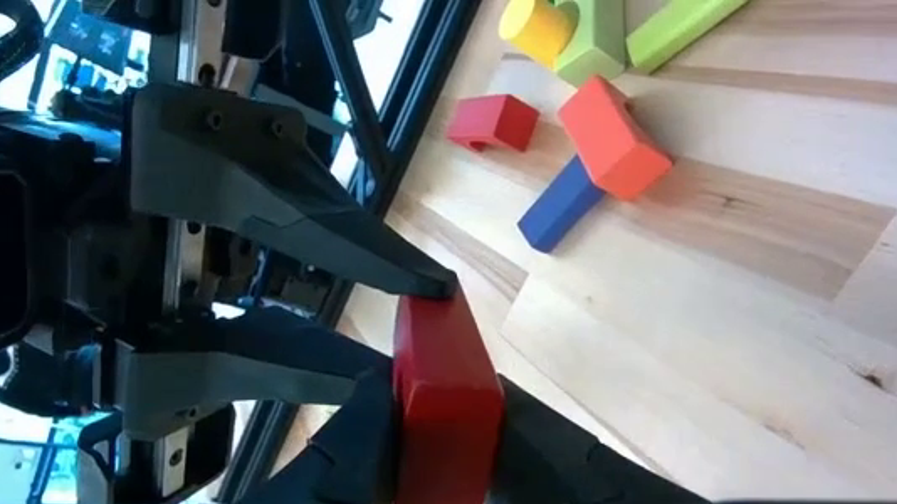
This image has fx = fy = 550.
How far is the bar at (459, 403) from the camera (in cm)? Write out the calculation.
True span ≈ 1.6 cm
Opposite edges: (400, 404), (503, 403)
Apparent span = √((503 − 400)² + (404 − 403)²) = 103 px
Distance = focal length × true span / apparent span = 550 × 1.6 / 103 = 8.5 cm
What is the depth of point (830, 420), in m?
0.19
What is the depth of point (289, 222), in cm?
12.8
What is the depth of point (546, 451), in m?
0.07
